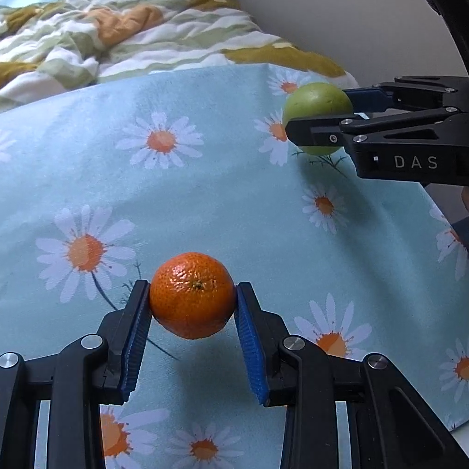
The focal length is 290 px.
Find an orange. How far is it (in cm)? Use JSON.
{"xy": [191, 289], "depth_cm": 10.3}
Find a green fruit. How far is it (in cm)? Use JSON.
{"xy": [312, 99], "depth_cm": 16.7}
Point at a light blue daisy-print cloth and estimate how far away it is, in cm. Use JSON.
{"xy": [4, 237], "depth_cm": 15.4}
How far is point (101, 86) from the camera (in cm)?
23.5
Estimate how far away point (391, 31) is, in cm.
44.7
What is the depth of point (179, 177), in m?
0.190
